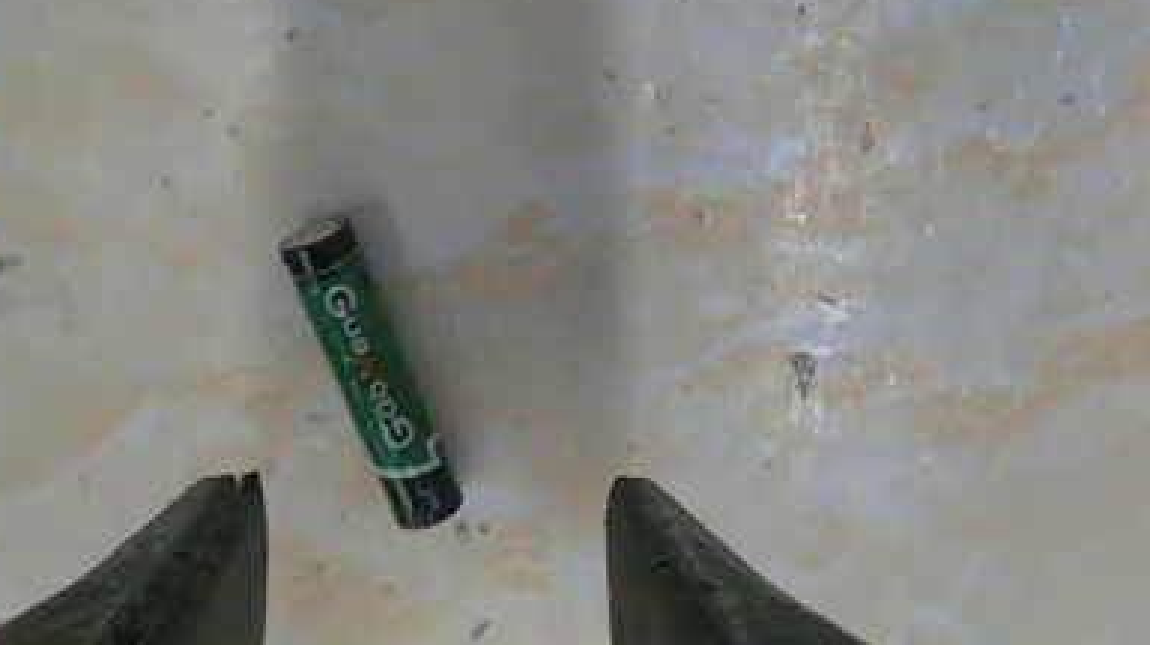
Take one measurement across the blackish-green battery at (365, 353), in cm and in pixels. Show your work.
Physical size ~ 4.4 cm
Edges: (308, 222), (438, 520)
Apparent size = sqrt((438 - 308)**2 + (520 - 222)**2) = 325 px
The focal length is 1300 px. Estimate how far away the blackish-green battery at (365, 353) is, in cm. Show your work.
Depth = focal length * physical size / apparent size = 1300 * 4.4 / 325 = 17.6 cm
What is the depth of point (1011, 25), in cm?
15.5
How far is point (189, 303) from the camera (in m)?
0.174
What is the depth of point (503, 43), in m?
0.159
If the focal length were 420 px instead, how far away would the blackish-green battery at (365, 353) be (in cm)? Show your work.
Depth = focal length * physical size / apparent size = 420 * 4.4 / 325 = 5.7 cm
